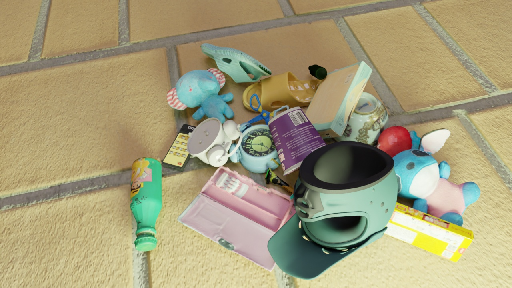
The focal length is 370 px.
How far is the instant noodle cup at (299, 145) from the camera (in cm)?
82.3
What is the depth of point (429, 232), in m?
0.727
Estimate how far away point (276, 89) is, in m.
0.959
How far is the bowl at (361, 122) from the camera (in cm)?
92.0
